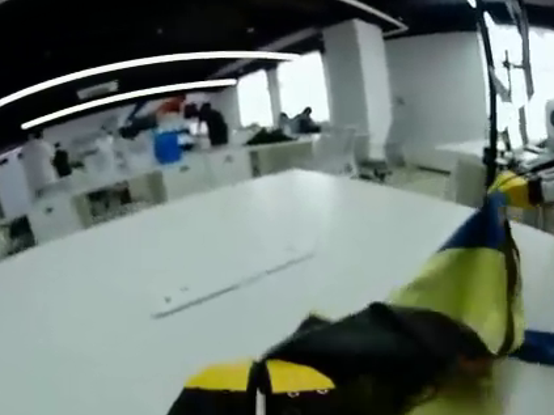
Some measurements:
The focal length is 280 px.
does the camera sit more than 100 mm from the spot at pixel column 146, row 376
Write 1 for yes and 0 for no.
1
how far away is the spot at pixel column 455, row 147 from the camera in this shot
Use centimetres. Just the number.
192.5
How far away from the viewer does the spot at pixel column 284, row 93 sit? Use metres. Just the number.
5.715
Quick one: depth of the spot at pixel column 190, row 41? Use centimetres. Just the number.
400.2
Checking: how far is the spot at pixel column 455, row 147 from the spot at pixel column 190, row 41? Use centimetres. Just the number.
424.9
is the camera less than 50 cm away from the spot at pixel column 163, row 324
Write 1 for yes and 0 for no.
1
